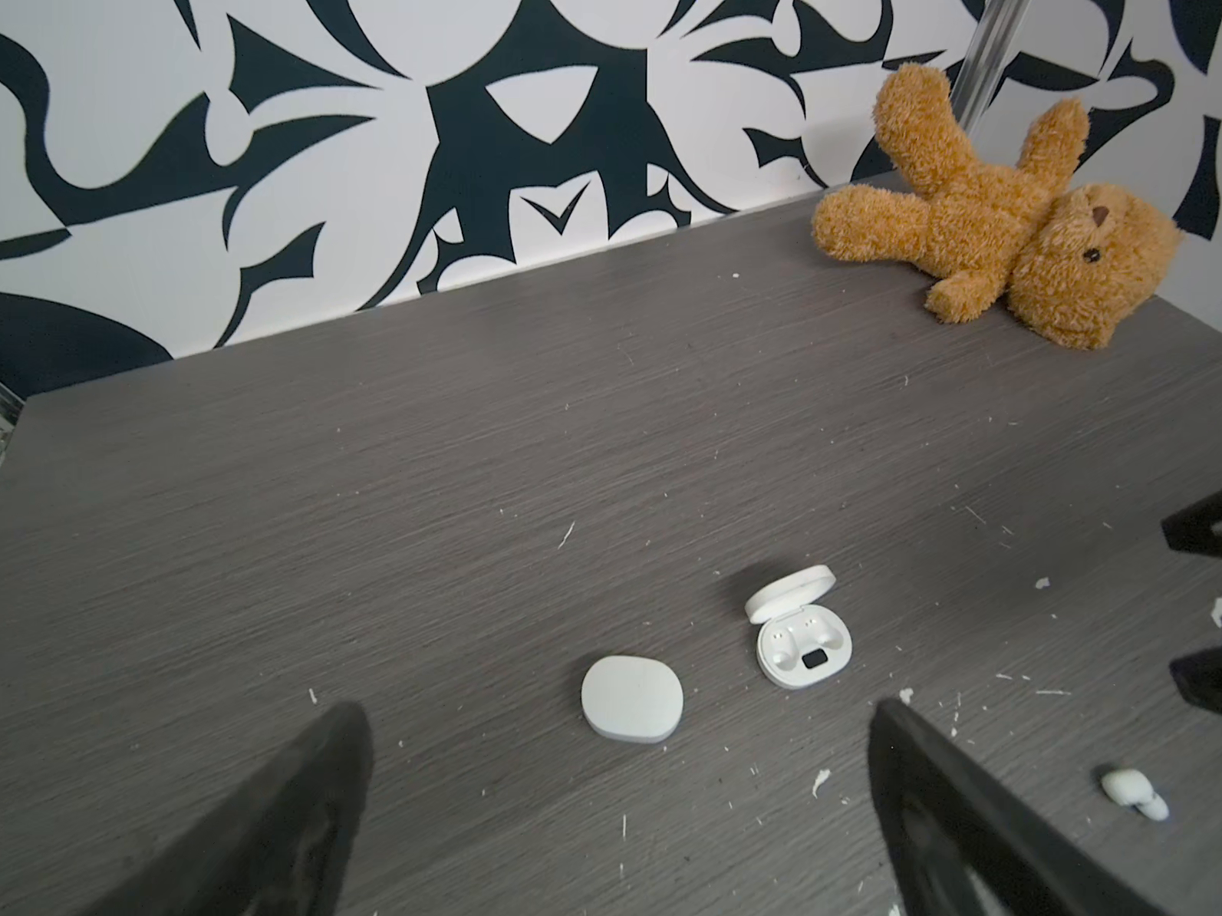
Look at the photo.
1. Suppose the brown teddy bear moved straight down the image without any sideways drift. Would it end up in the right half of the frame?
Yes
2. If someone blew on the charging case at 805,650 from the side facing the middle of the photo, which way would it drift in the image, left or right?
Right
